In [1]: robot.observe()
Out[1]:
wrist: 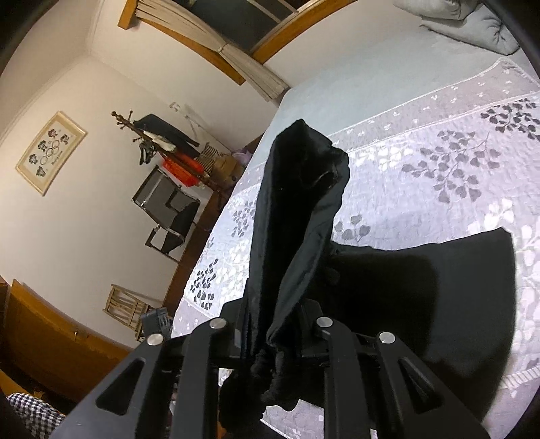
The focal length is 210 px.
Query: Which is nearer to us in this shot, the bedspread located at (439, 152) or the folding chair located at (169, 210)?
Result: bedspread
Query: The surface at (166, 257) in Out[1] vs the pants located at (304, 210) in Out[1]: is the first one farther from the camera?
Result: yes
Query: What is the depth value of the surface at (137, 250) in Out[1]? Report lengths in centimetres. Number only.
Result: 176
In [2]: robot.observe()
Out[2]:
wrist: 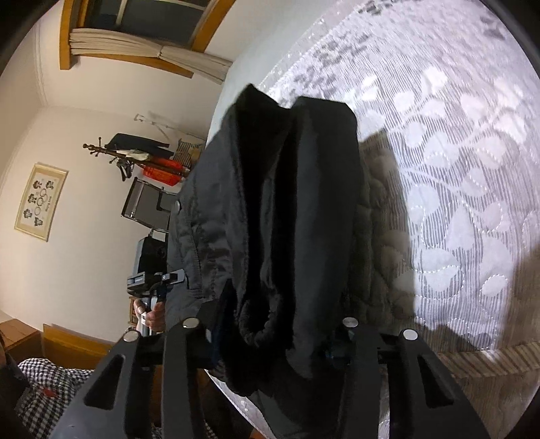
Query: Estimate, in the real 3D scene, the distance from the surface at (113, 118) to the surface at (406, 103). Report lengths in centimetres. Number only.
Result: 300
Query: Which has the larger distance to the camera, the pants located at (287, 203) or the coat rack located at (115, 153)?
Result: coat rack
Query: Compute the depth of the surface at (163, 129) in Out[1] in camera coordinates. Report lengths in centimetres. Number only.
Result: 163
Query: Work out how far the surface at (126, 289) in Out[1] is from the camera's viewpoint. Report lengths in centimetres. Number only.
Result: 164
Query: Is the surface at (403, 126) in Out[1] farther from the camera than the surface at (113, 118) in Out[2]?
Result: no
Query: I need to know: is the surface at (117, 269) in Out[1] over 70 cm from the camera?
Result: yes
